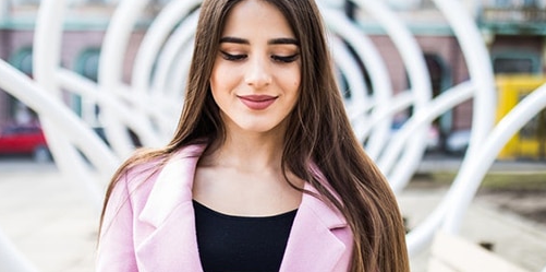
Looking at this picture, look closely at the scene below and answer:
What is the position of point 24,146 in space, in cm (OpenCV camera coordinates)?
(-701, 30, 2288)

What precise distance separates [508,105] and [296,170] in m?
21.8

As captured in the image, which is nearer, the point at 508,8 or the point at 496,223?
the point at 496,223

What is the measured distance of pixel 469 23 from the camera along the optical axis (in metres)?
5.07

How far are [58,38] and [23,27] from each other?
2392 centimetres

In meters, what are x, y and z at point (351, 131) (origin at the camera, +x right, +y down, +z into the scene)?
(0.17, -0.01, 1.84)

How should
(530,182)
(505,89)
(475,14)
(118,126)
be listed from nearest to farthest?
(118,126), (530,182), (505,89), (475,14)

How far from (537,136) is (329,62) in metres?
21.5

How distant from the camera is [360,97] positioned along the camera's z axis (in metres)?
9.93

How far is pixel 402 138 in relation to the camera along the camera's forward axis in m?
6.29

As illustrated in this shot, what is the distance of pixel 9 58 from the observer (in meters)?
27.2

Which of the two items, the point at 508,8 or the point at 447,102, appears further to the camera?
the point at 508,8

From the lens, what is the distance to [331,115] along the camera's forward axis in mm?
1782

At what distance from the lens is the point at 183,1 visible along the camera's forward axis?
6472 millimetres

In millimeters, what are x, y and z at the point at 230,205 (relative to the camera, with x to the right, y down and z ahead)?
(-90, 147, 1726)

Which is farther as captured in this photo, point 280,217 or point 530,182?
point 530,182

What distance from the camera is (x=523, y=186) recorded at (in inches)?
550

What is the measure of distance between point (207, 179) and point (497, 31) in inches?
1058

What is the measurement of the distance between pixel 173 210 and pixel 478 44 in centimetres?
377

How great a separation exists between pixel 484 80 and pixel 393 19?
1.97 m

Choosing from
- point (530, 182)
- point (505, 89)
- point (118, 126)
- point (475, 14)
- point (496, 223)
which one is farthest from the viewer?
point (475, 14)

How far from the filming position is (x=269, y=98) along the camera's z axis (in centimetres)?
171

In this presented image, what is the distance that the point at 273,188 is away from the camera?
1765 mm
